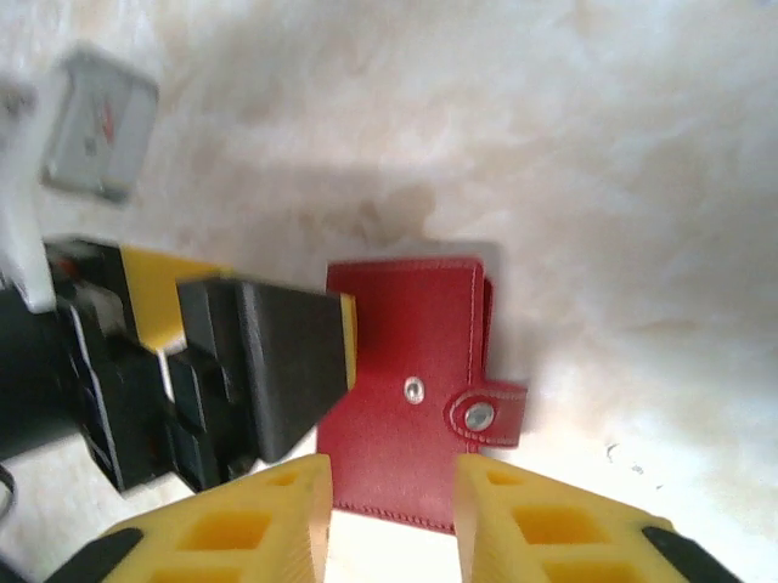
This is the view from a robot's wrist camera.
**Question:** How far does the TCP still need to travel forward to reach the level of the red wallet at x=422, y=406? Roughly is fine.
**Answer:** Roughly 8 cm ahead of the tips.

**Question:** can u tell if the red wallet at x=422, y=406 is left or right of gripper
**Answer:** Looks like right.

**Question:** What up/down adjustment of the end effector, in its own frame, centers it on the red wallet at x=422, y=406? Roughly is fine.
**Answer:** You'd move 4 cm down.

